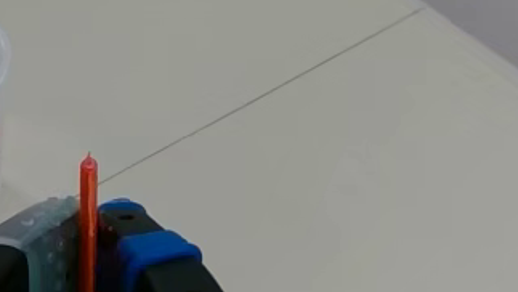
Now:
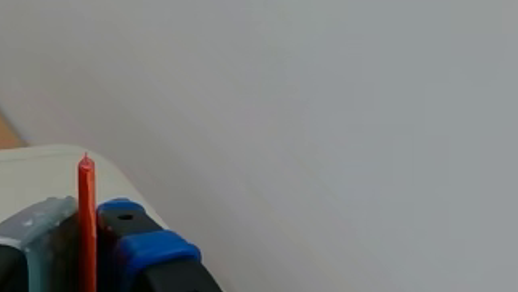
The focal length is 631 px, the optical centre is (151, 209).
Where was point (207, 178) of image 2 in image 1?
out of view
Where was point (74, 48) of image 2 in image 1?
out of view
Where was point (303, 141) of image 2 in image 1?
out of view
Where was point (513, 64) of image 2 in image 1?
out of view
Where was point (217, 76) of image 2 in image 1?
out of view
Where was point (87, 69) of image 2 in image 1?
out of view
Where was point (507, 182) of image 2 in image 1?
out of view
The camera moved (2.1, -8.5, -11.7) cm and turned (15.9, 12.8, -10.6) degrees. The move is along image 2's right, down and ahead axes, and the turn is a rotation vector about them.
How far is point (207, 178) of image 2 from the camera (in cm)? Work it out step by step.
Match in image 1: out of view, so can't triangulate
Depth by eye ≈ 81.8 cm
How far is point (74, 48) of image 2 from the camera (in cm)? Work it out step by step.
Match in image 1: out of view, so can't triangulate
Depth by eye ≈ 94.8 cm
